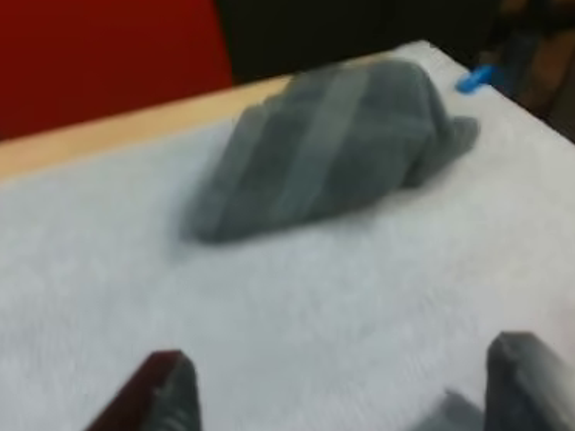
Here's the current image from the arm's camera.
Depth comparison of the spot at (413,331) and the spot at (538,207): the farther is the spot at (538,207).
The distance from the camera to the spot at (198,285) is 0.49 meters.
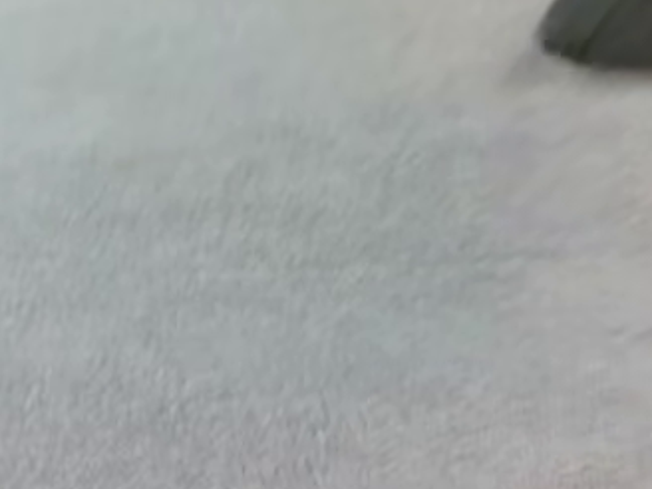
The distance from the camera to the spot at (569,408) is 0.39 meters.
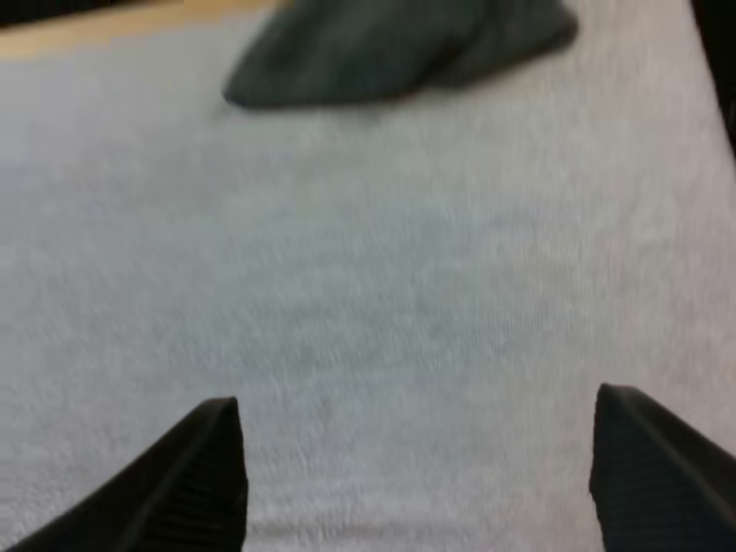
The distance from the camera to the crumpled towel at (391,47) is 0.52 meters.
